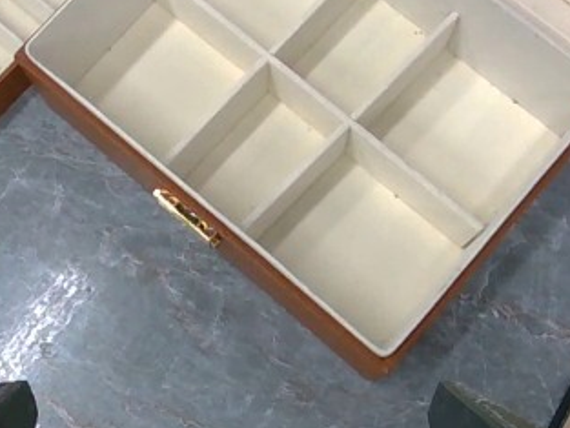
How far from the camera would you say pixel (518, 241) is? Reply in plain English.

In this image, the depth of pixel (518, 241) is roughly 38.4 centimetres.

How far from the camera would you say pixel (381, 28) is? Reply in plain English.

In this image, the depth of pixel (381, 28) is roughly 41.0 centimetres.

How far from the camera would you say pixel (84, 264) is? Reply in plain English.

In this image, the depth of pixel (84, 264) is roughly 37.4 centimetres.

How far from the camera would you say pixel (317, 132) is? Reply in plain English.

In this image, the depth of pixel (317, 132) is roughly 39.1 centimetres.

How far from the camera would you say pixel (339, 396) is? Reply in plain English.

In this image, the depth of pixel (339, 396) is roughly 35.9 centimetres.

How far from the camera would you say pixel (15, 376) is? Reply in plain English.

In this image, the depth of pixel (15, 376) is roughly 35.7 centimetres.

